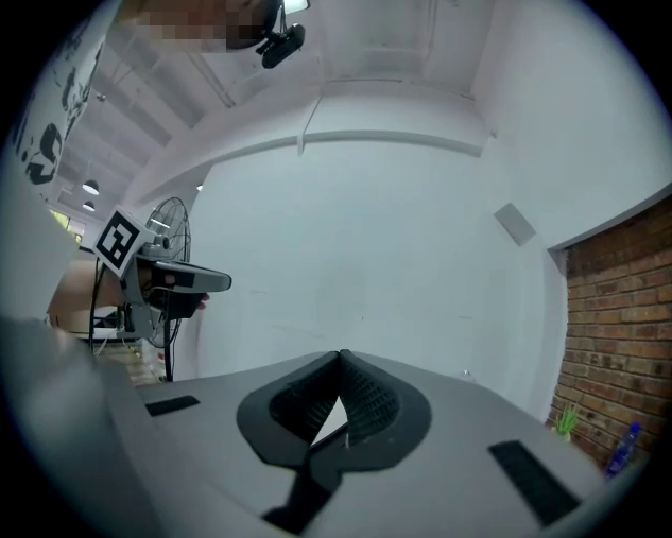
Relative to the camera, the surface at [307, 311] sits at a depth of 0.806 m.
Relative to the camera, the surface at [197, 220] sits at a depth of 1.153 m.
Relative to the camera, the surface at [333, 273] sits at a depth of 0.824 m.
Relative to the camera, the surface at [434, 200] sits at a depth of 0.810 m.
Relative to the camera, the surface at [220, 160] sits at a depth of 1.297 m.
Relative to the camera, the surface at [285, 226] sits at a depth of 0.942 m.
